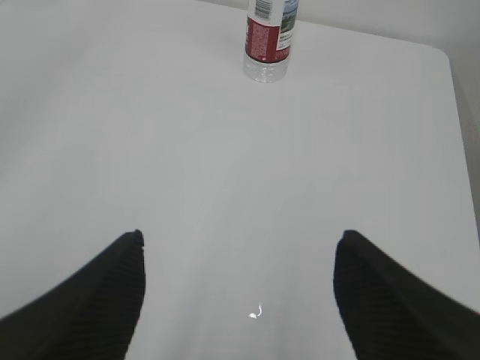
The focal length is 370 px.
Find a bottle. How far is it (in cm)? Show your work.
Location: (271, 22)
Opposite edges: (247, 38), (291, 42)
Span in the image = √((291 − 247)² + (42 − 38)²) = 44 px
Actual span ≈ 5.8 cm
Distance = focal length × actual span ÷ span in the image = 370 × 5.8 ÷ 44 = 48.8 cm
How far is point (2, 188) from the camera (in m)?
0.386
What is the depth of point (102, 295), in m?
0.090
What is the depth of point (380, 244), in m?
0.373
